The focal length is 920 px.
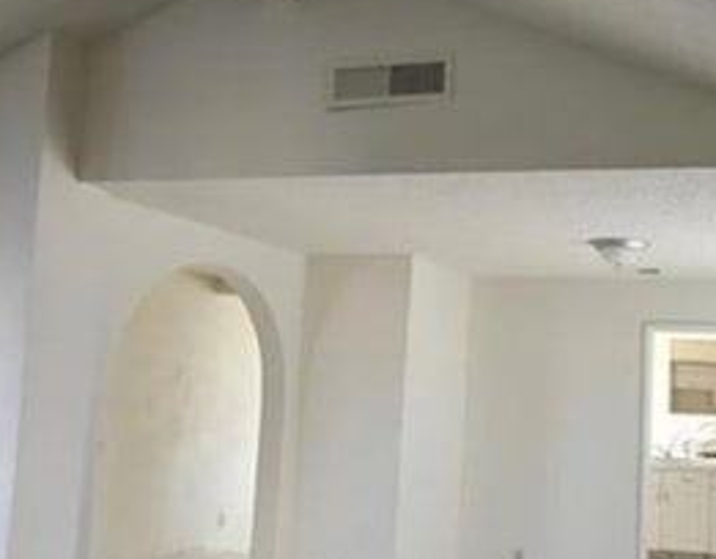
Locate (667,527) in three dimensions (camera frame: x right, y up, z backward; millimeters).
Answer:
(2510, -2022, -7202)

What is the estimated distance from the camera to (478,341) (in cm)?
633

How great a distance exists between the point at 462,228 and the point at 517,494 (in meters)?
2.50

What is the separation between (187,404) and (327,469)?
179 cm

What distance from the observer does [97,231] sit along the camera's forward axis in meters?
4.21

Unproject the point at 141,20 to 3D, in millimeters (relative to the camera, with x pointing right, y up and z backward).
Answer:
(-850, 1060, -3978)

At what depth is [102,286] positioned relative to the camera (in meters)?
4.27

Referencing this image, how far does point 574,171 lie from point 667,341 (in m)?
5.45

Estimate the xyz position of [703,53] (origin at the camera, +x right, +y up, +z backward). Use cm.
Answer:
(100, 66, -252)

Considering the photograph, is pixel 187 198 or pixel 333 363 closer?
pixel 187 198

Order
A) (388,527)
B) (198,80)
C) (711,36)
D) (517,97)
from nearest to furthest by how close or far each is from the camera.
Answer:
(711,36) < (517,97) < (198,80) < (388,527)

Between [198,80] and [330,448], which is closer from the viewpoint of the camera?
[198,80]

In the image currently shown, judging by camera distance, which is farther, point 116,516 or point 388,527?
point 116,516

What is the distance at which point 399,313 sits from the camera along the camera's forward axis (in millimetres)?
5548

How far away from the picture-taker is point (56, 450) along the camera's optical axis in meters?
4.05

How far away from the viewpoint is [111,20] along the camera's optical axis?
3.96m

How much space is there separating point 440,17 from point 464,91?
0.30m

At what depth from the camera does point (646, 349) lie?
5840 millimetres

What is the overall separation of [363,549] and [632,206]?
2.90 meters

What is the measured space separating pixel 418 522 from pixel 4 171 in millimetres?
3092

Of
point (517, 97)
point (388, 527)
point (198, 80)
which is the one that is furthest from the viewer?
point (388, 527)

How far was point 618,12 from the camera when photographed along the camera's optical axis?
8.32 feet

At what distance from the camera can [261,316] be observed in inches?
221
